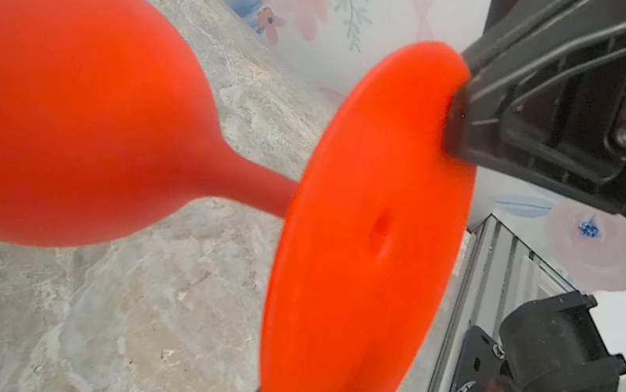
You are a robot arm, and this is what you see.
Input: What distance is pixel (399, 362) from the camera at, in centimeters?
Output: 12.3
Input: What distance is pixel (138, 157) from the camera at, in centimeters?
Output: 13.9
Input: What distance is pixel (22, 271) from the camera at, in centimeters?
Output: 38.2
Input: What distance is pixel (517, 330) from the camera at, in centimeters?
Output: 40.4
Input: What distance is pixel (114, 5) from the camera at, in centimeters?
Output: 14.5
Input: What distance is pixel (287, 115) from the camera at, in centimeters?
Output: 62.2
